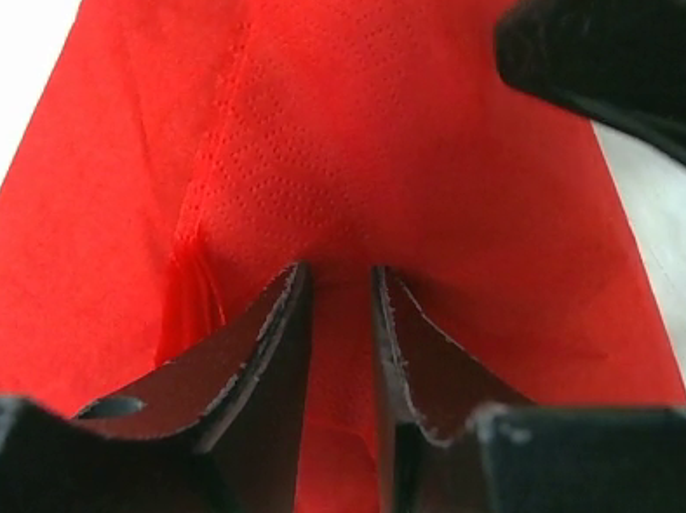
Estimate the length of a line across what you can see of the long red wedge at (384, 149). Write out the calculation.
True size: about 13.1 cm
Edge pixels: (77, 16), (641, 261)
Size in the image = sqrt((641 - 77)^2 + (261 - 16)^2) = 615 px
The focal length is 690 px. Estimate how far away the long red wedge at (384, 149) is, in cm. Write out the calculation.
Distance = focal length * true size / size in the image = 690 * 13.1 / 615 = 14.7 cm
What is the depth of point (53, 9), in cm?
14.1
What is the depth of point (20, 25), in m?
0.142
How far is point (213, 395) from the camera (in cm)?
7.7
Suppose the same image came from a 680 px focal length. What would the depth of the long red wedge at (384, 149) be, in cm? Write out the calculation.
Distance = focal length * true size / size in the image = 680 * 13.1 / 615 = 14.5 cm
